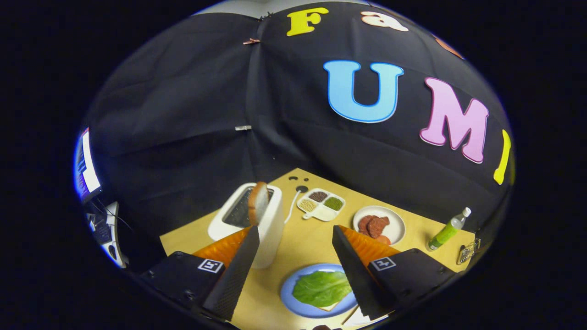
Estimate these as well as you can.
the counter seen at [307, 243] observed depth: 40 centimetres
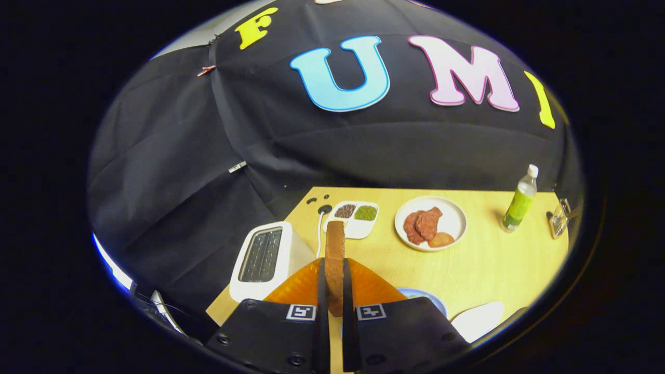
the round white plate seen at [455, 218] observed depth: 40 centimetres
